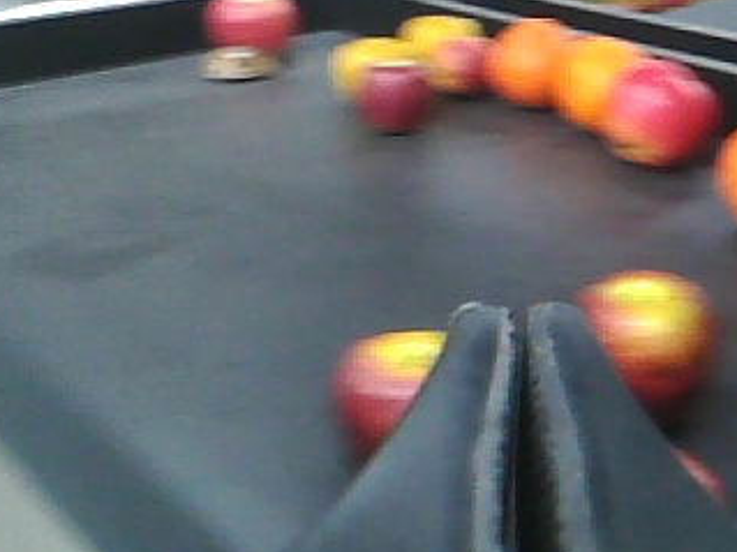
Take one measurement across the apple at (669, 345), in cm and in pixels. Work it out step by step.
True size ≈ 7.1 cm
Opposite edges: (623, 273), (697, 387)
Size in the image = √((697 - 623)² + (387 - 273)²) = 136 px
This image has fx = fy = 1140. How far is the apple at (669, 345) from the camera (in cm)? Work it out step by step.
Distance = focal length × true size / size in the image = 1140 × 7.1 / 136 = 59.5 cm
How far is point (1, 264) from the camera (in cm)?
83.1
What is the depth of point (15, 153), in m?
1.064
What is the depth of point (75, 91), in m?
1.265
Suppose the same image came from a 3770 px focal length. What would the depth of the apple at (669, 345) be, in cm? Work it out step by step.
Distance = focal length × true size / size in the image = 3770 × 7.1 / 136 = 196.8 cm
